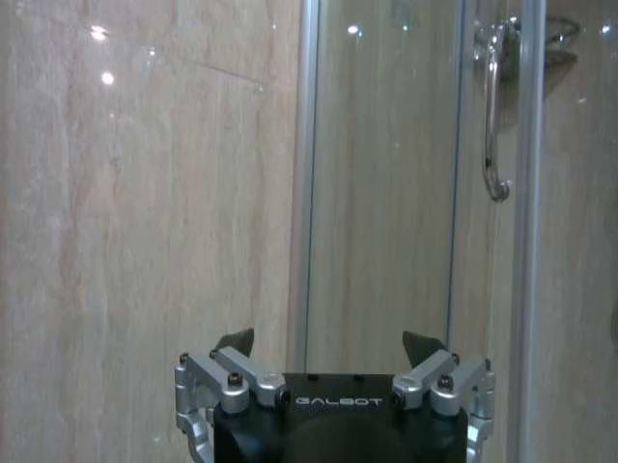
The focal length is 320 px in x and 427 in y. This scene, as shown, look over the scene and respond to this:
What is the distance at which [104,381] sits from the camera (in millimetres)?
512

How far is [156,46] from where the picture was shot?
534 millimetres

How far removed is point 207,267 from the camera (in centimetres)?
59.0

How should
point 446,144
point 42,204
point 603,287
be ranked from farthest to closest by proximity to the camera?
point 603,287, point 42,204, point 446,144

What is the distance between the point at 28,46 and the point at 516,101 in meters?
0.66

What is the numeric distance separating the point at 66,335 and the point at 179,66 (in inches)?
14.99

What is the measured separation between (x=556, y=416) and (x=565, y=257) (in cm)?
35.7

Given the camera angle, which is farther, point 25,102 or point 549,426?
point 549,426

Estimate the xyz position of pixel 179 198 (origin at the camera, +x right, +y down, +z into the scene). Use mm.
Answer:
(-245, -49, 561)

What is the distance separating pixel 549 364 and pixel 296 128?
92.5 cm

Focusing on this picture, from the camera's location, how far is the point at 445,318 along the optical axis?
0.39m

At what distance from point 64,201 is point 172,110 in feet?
0.65

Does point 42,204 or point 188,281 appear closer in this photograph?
point 42,204

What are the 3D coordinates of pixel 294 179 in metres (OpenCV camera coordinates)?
(-0.043, -0.087, 0.671)

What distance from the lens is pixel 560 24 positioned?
94.1 cm

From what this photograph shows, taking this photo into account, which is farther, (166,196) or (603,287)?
(603,287)

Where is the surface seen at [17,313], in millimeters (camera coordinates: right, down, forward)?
(-438, 89, 456)

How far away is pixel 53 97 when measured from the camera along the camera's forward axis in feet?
1.54

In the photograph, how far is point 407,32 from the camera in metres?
0.46

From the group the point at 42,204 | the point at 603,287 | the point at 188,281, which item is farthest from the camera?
the point at 603,287

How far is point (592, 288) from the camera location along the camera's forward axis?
87.2 cm

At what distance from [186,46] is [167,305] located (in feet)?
1.15

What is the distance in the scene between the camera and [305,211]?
2.157 feet
